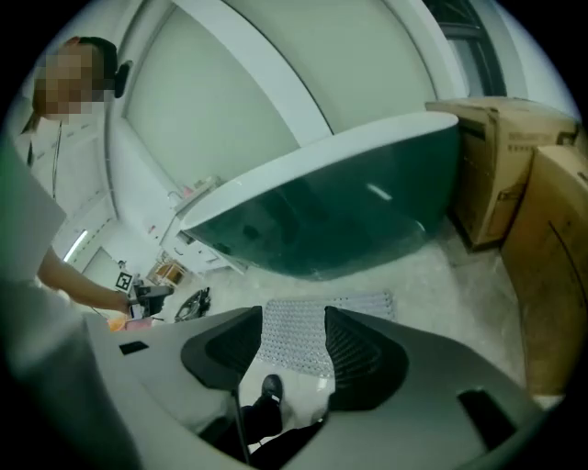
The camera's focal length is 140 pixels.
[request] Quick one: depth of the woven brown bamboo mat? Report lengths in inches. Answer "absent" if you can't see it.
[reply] absent
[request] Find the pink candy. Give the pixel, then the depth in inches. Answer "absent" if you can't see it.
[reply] absent
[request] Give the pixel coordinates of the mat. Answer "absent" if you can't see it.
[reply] (363, 305)
